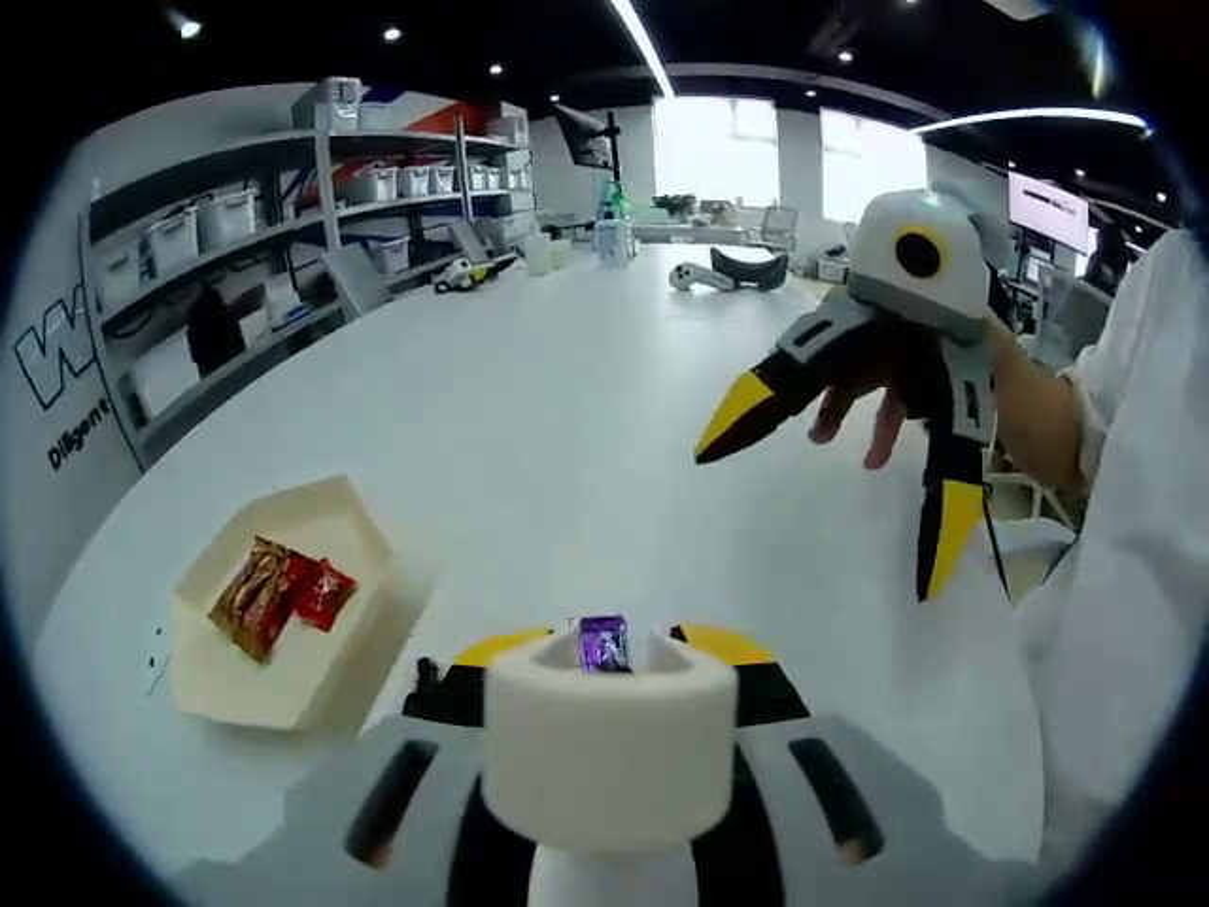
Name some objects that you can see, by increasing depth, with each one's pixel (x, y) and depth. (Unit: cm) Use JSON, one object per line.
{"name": "red snack packet", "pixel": [318, 601], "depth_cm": 17.3}
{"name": "white VR controller", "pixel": [682, 276], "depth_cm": 73.0}
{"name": "computer monitor", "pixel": [592, 142], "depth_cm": 150.6}
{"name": "white storage bin", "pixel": [369, 186], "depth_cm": 178.6}
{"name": "white storage bin", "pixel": [412, 180], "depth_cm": 203.5}
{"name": "white storage bin", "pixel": [391, 257], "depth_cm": 222.9}
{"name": "white storage bin", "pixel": [442, 178], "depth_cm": 234.8}
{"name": "white storage bin", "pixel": [512, 129], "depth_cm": 310.3}

